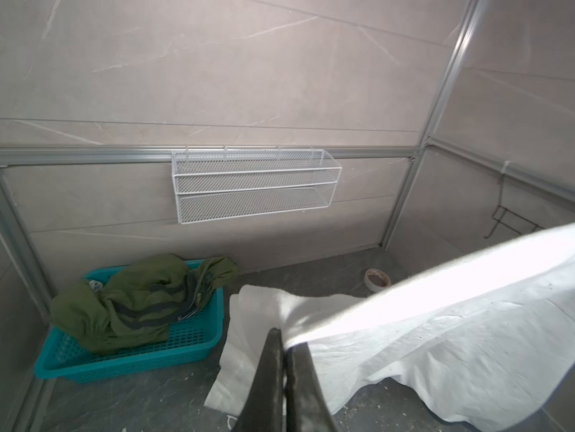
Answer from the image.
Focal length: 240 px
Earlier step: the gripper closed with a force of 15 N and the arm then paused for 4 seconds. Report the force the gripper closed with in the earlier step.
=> The gripper closed with a force of 15 N.
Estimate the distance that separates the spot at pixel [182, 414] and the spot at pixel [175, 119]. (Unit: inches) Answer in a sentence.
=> Going straight from the spot at pixel [182, 414] to the spot at pixel [175, 119] covers 24.0 inches.
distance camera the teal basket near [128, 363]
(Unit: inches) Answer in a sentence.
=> Seen from the camera, the teal basket near [128, 363] lies at a depth of 19.5 inches.
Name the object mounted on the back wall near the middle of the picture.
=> A white wire mesh rack
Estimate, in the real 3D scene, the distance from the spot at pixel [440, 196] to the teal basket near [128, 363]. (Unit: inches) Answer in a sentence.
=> The teal basket near [128, 363] lies at a distance from the spot at pixel [440, 196] of about 39.7 inches.
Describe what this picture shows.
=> A gripper holds up part of a white cloth in a small panelled space, with a green garment in a teal basket on the floor and a white wire rack on the wall.
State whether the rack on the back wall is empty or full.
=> The rack looks empty.
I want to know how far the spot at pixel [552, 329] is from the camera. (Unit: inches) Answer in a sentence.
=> The scene depth at the spot at pixel [552, 329] is 6.7 inches.
